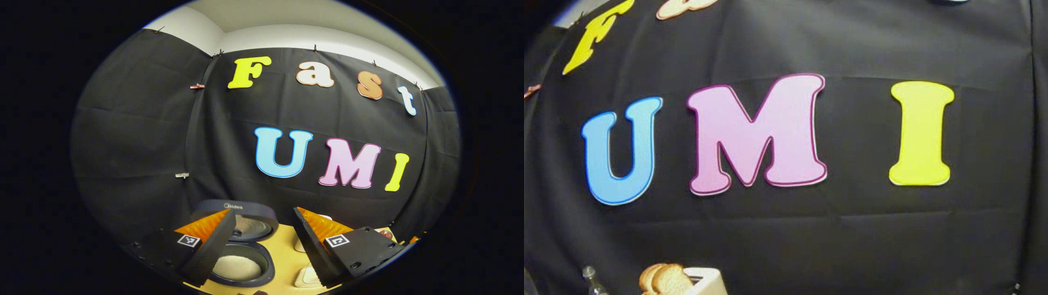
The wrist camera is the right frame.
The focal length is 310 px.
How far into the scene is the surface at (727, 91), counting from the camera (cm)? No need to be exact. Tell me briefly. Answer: In camera coordinates, the surface at (727, 91) has a depth of 79 cm.
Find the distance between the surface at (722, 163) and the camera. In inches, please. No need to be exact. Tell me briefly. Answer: The z-distance from the camera to the surface at (722, 163) is 30 in.
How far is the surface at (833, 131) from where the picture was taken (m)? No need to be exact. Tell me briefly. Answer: The depth of the surface at (833, 131) is 0.76 m.
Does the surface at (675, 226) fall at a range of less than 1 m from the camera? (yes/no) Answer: Yes.
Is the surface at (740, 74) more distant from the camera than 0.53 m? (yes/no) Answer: Yes.
